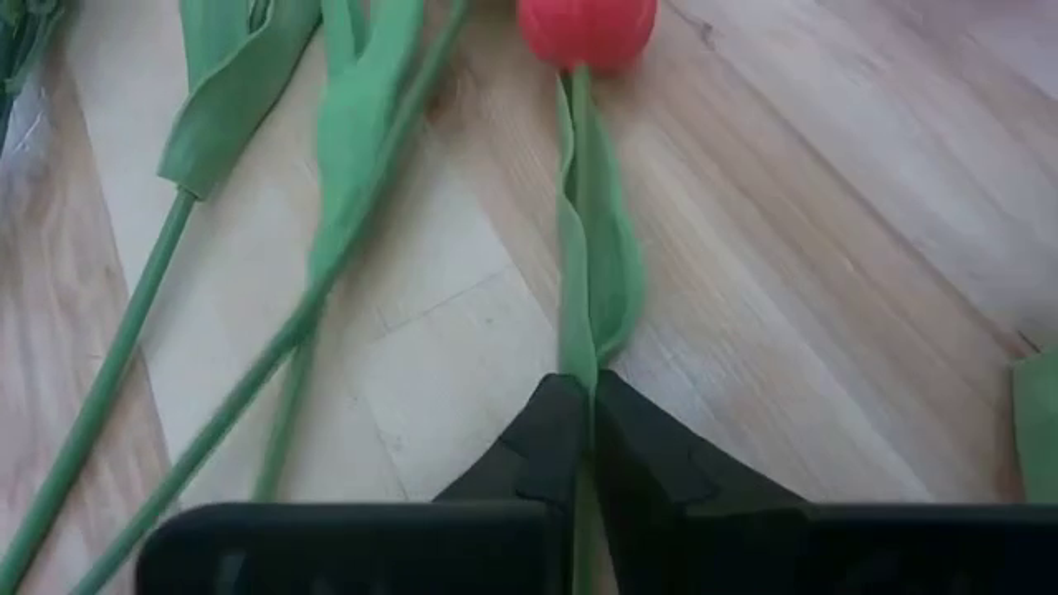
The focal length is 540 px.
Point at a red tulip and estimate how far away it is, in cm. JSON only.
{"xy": [587, 32], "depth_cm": 11.5}
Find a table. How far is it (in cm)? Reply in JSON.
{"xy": [860, 217], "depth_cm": 10.9}
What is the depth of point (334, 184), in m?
0.12
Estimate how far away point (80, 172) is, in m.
0.13
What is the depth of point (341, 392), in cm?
10.7
